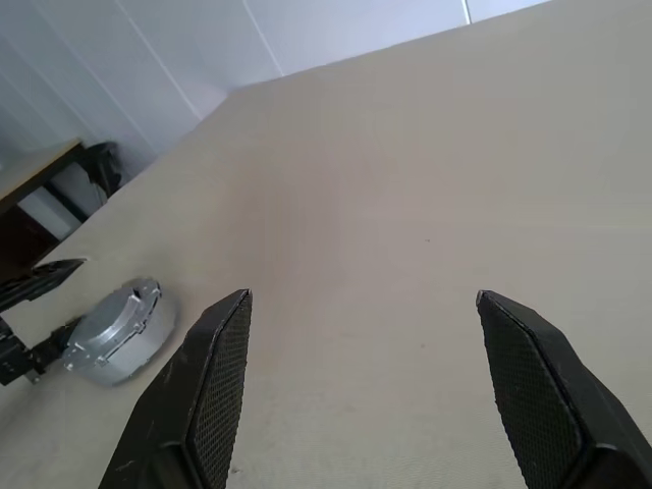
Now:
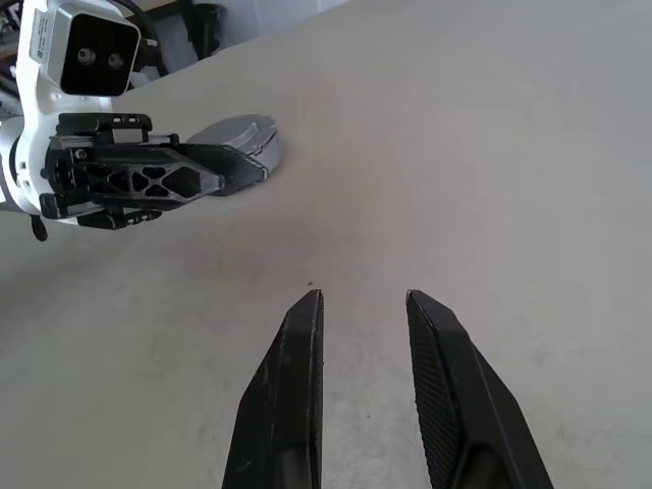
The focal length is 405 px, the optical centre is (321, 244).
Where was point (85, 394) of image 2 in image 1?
out of view
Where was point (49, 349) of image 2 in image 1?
out of view
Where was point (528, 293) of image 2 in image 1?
[462, 416]
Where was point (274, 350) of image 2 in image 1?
on the gripper
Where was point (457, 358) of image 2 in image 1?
on the gripper
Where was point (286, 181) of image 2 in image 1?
hidden
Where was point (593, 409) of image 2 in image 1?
out of view
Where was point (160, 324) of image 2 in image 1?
out of view
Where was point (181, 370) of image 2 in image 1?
out of view
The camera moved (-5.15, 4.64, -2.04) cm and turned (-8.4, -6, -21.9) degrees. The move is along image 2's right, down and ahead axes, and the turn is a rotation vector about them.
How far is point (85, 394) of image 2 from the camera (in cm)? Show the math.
Match in image 1: out of view, so can't triangulate
Depth by eye ≈ 22.1 cm
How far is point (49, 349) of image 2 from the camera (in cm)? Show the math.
Match in image 1: out of view, so can't triangulate
Depth by eye ≈ 25.4 cm
